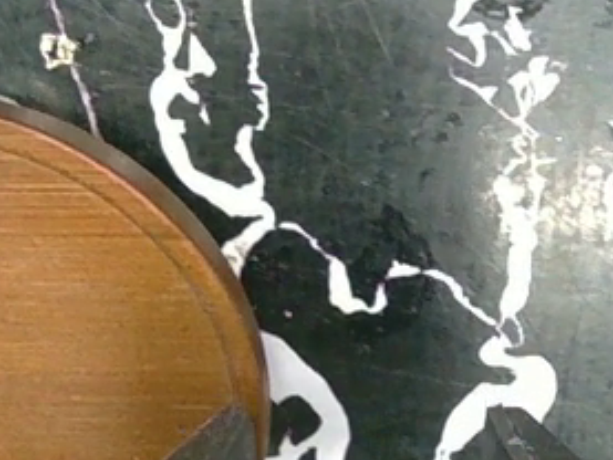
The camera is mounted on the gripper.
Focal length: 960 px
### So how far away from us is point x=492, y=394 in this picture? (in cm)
18.1 cm.

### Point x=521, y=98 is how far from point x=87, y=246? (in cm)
7.6 cm.

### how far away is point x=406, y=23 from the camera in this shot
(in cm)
16.2 cm.

